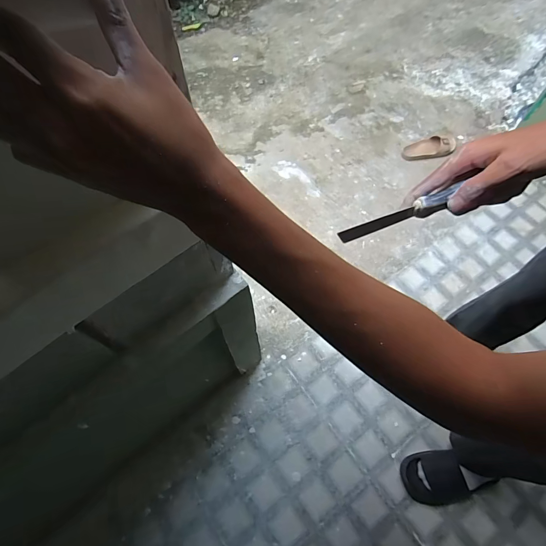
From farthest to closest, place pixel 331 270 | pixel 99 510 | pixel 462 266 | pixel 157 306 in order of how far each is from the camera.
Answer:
pixel 462 266
pixel 99 510
pixel 157 306
pixel 331 270

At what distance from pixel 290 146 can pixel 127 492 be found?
138.9 centimetres

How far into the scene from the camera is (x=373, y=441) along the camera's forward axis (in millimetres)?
983

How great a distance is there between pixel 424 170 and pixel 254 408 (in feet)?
3.85

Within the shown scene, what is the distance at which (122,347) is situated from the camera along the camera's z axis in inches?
19.96

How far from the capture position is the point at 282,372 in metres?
1.06

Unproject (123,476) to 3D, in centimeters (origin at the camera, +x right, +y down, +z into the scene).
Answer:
(-39.6, 53.8, 90.9)

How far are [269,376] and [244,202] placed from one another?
2.981 ft

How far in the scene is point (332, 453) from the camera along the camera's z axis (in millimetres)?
966

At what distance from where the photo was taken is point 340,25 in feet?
6.52

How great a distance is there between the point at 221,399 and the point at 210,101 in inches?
54.02

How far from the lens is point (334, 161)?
1495mm

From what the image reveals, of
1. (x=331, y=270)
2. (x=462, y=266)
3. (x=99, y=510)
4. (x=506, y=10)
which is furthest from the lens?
(x=506, y=10)

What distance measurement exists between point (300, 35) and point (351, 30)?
295 mm

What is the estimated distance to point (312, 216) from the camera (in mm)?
1365

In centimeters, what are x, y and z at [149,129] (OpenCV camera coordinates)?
(-6.7, -7.8, 18.8)

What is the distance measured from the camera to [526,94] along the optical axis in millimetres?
1715

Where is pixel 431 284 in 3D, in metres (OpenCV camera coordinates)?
(0.550, 0.042, 1.192)

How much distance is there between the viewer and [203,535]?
0.88m

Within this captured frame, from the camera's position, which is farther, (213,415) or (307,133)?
(307,133)

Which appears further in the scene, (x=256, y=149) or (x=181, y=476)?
(x=256, y=149)

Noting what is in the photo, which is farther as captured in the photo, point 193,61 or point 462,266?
point 193,61

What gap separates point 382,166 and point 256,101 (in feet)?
2.28
